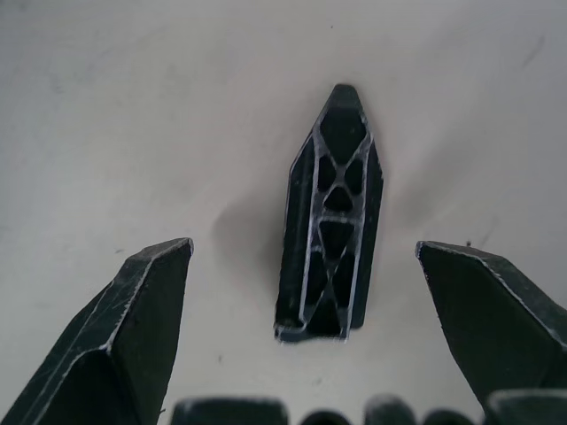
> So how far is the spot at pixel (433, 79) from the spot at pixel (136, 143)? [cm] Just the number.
9.3
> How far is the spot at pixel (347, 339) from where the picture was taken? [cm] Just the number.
10.4
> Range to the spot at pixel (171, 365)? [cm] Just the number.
9.1
